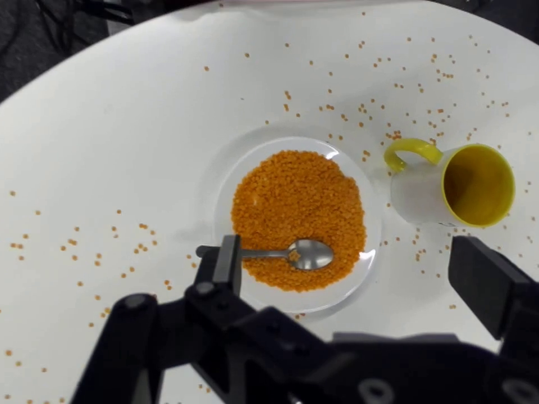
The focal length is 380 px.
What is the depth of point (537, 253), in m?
0.492
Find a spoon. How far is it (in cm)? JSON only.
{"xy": [310, 255], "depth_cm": 41.5}
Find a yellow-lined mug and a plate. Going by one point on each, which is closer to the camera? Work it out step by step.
Yellow-lined mug: pixel (433, 188), depth ≈ 37.2 cm
Plate: pixel (308, 302), depth ≈ 41.2 cm
Comparison: 37.2 < 41.2
Closer: yellow-lined mug
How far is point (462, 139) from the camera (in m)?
0.480
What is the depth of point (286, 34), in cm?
43.8
